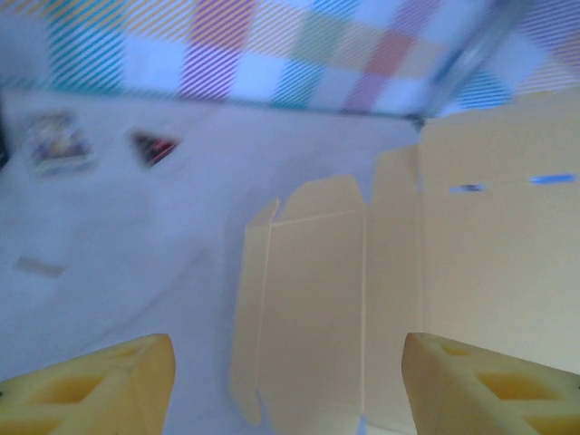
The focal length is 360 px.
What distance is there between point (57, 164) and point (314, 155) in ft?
1.238

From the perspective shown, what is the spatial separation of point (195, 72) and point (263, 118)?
0.133 m

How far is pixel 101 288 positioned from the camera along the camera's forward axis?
0.345 metres

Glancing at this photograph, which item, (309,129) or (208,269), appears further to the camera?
(309,129)

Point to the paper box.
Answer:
(407, 273)

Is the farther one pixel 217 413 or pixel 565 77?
pixel 565 77

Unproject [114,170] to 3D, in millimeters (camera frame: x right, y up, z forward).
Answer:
(-209, 59, 434)

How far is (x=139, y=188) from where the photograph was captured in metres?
0.432

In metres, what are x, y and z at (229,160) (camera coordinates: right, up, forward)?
(-0.081, 0.085, 0.523)

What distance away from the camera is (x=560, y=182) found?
0.188m

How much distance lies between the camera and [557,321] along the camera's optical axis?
0.558 feet

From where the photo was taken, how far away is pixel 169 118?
1.731 feet

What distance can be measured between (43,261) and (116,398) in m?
0.341

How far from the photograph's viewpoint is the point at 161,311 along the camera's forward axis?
0.354 m

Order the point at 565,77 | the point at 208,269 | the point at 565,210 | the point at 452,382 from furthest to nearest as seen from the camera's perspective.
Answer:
the point at 565,77
the point at 208,269
the point at 565,210
the point at 452,382

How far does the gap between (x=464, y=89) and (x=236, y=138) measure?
57.9 centimetres

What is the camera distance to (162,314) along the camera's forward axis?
352 mm

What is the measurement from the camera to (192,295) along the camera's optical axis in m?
0.376
